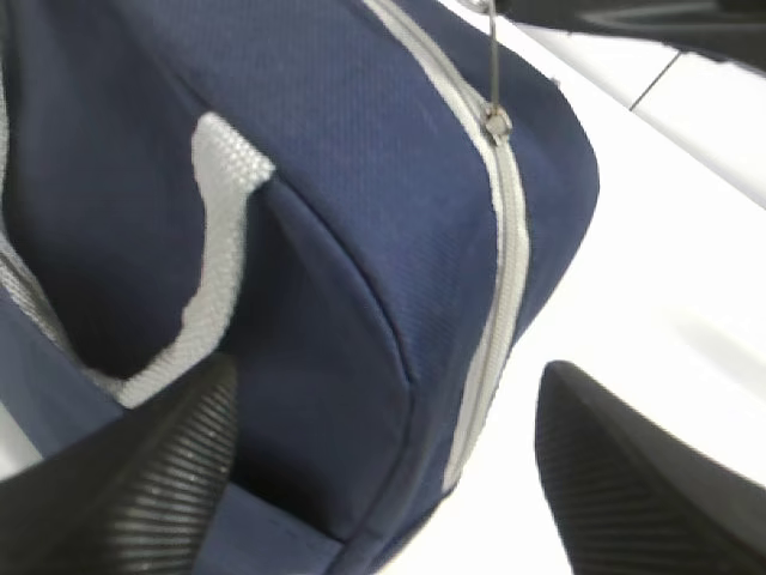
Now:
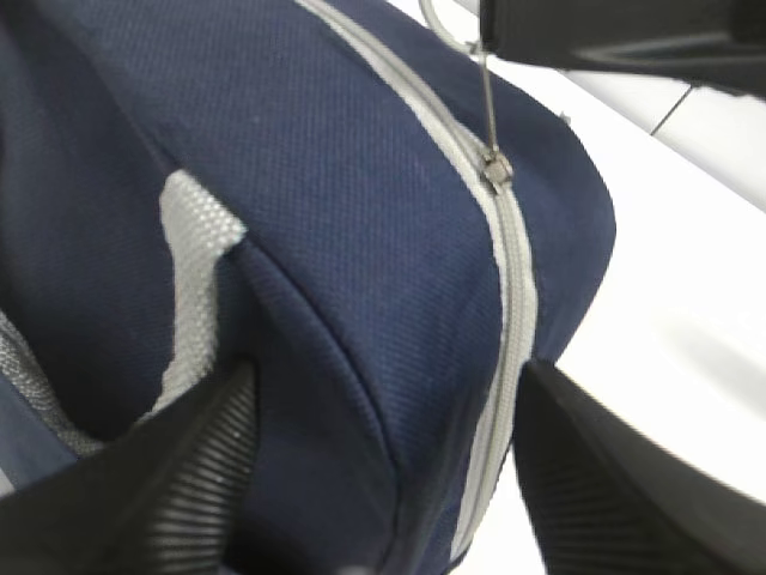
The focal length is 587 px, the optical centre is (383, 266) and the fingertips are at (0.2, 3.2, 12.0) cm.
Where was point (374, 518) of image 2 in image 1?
[386, 432]
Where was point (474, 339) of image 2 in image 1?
[474, 276]
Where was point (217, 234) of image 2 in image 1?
[248, 171]
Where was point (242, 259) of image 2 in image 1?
[271, 194]
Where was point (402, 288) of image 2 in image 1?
[414, 225]
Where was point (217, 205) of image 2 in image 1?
[247, 145]
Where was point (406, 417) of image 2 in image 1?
[418, 337]
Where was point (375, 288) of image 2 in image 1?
[391, 223]
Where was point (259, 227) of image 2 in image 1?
[286, 165]
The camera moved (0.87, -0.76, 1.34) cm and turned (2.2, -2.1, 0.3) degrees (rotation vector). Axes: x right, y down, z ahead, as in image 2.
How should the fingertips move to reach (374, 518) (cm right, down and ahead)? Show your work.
In image 1: (386, 432)
Lens distortion: small
With the camera's turn undone = (386, 432) rotated by (-2.2, 2.1, -0.3) degrees = (409, 457)
Disparity in y = 457 - 518 = -61 px
Pixels from centre = 457 - 266 = 191 px
Depth = (focal length × move down - pixels from centre × move ahead) / disparity = (587 × (-0.76) - 191 × 1.34) / (-61) = (-446.12 - 255.94) / (-61) = -702.06 / (-61) = 11.5 cm
Right of the camera = (x - centre x) × depth / focal length = (374 - 383) × 11.5 / 587 = -0.2 cm
Down from the camera = (y - centre y) × depth / focal length = (518 - 266) × 11.5 / 587 = 4.9 cm
From the fingertips = (right, down, depth) - fingertips = (-0.2, 4.9, 11.5) - (0.2, 3.2, 12.0) = (-0.4, 1.7, -0.5) cm
Between the fingers? maybe
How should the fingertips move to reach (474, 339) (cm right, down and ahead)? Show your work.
In image 1: (474, 276)
Lens distortion: small
With the camera's turn undone = (474, 276) rotated by (-2.2, 2.1, -0.3) degrees = (496, 298)
Disparity in y = 298 - 339 = -41 px
Pixels from centre = 298 - 266 = 32 px
Depth = (focal length × move down - pixels from centre × move ahead) / disparity = (587 × (-0.76) - 32 × 1.34) / (-41) = (-446.12 - 42.88) / (-41) = -489 / (-41) = 11.9 cm
Right of the camera = (x - centre x) × depth / focal length = (474 - 383) × 11.9 / 587 = 1.8 cm
Down from the camera = (y - centre y) × depth / focal length = (339 - 266) × 11.9 / 587 = 1.5 cm
From the fingertips = (right, down, depth) - fingertips = (1.8, 1.5, 11.9) - (0.2, 3.2, 12.0) = (1.6, -1.7, -0.1) cm
Between the fingers? maybe
